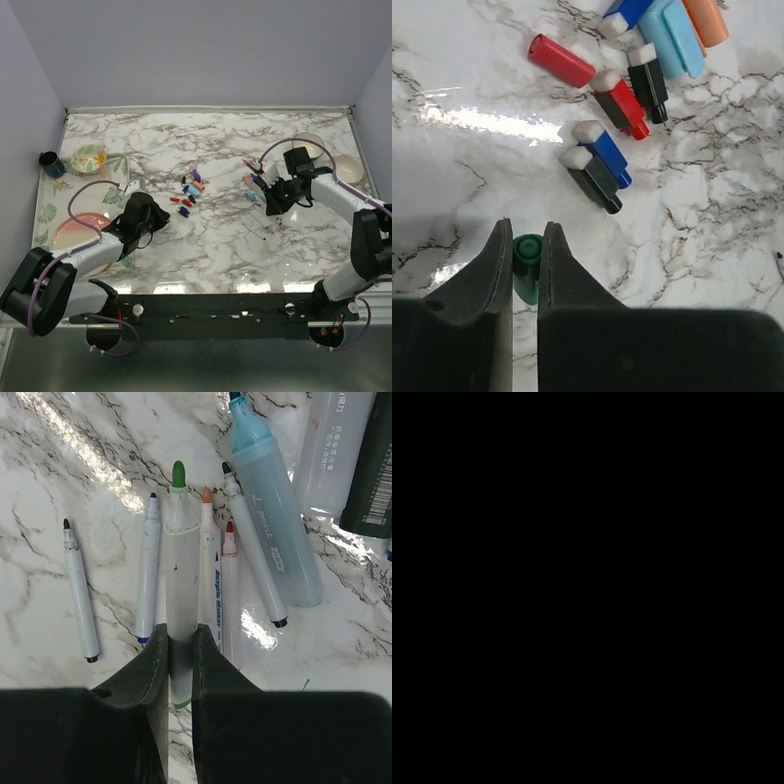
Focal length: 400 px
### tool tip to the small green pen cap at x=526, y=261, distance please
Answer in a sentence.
The distance from the fingertips to the small green pen cap at x=526, y=261 is 23 mm.

